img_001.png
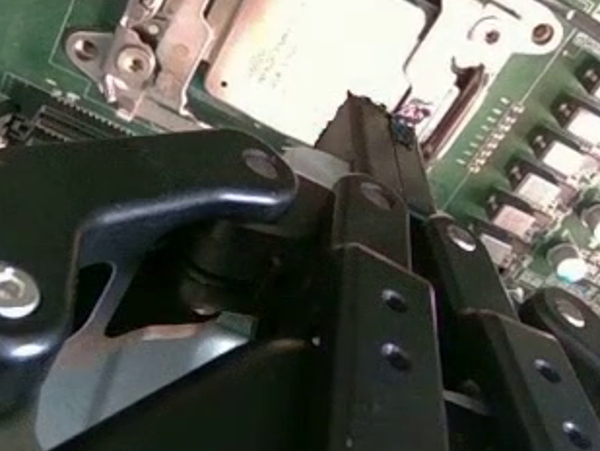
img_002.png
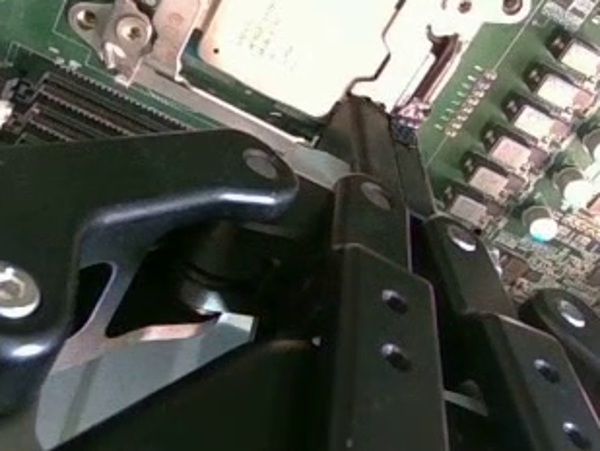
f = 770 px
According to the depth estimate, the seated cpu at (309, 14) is 7.4 in from the camera.
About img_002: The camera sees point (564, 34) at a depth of 7.7 in.
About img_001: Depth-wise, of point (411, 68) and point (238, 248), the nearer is point (238, 248).
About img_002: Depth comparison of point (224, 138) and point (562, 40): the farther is point (562, 40).
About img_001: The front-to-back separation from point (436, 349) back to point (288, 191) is 0.8 in.
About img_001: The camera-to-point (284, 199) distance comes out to 4.3 in.
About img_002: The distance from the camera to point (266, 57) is 7.6 in.
